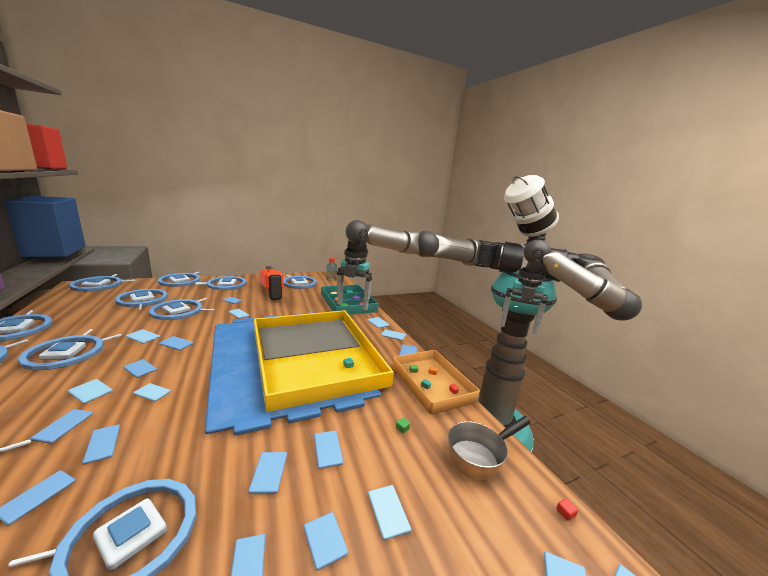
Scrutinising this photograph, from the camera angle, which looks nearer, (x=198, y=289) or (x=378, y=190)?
(x=198, y=289)

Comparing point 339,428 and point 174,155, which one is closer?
point 339,428

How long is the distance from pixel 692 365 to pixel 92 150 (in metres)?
4.406

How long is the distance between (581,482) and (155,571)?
6.085ft

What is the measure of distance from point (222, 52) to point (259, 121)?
0.540m

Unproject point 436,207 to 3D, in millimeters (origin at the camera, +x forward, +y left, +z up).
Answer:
(3911, -645, 989)

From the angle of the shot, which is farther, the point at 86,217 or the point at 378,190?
the point at 378,190

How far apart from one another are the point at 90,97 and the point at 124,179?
1.922 ft

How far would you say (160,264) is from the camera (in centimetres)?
291.5

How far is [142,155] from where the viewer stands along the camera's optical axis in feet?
8.567

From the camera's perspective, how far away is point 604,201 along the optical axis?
2.267 m

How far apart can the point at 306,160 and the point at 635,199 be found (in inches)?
106.90

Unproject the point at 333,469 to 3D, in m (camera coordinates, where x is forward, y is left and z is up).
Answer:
(0.728, 0.115, -0.415)

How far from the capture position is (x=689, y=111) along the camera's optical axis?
1.822 metres

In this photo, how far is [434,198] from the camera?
3859 millimetres

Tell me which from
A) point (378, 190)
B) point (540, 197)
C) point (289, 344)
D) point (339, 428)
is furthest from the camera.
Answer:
point (378, 190)

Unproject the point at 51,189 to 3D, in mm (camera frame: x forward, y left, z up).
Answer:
(2456, 2566, 760)

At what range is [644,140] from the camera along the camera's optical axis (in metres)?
2.027

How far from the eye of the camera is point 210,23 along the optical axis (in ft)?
8.260

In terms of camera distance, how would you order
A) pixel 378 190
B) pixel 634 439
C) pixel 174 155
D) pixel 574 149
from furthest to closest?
pixel 378 190, pixel 174 155, pixel 574 149, pixel 634 439

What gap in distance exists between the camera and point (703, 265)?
1806mm

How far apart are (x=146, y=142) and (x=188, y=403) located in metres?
2.670

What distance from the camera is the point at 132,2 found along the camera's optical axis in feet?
7.574
